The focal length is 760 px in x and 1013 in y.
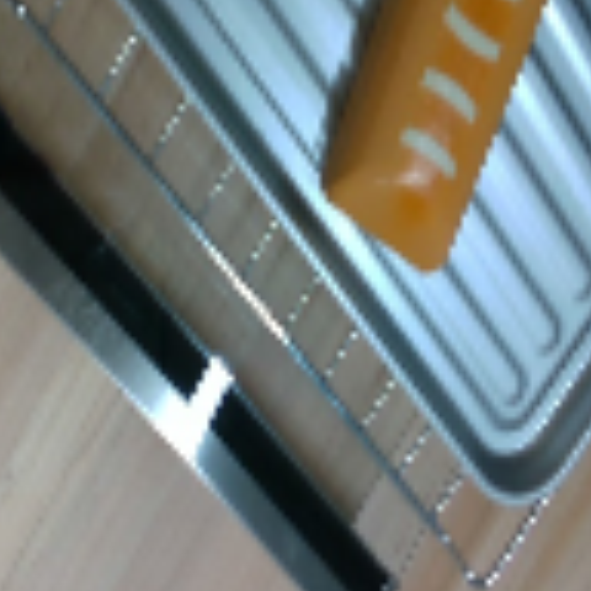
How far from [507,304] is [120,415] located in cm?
17.1

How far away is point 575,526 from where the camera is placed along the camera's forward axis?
0.43 m

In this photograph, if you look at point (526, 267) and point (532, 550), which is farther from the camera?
point (532, 550)

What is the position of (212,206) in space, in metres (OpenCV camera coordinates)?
(-0.035, -0.028, 0.322)

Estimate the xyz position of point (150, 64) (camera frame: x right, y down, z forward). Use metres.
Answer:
(-0.056, -0.068, 0.295)

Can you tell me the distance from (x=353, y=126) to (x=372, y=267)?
0.152 ft

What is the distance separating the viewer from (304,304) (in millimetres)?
345

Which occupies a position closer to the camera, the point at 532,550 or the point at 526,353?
the point at 526,353

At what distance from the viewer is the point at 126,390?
1.031 ft

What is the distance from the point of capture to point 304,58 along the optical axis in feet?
0.88

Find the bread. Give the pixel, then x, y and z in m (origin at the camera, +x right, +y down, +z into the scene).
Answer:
[440, 64], at (0.047, -0.057, 0.251)

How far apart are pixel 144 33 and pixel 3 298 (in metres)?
0.12

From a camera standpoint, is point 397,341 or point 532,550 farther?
point 532,550

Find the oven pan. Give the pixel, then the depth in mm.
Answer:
[255,101], 267 mm

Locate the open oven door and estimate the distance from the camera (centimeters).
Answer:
(163, 378), 32.0 centimeters

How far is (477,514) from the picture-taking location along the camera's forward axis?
0.40 metres

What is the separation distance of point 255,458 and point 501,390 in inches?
4.38

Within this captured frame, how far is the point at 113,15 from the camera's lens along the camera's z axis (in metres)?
0.28

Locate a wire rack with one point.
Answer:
[249,292]

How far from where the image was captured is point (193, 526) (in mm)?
360

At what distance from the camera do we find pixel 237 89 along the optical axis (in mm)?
265
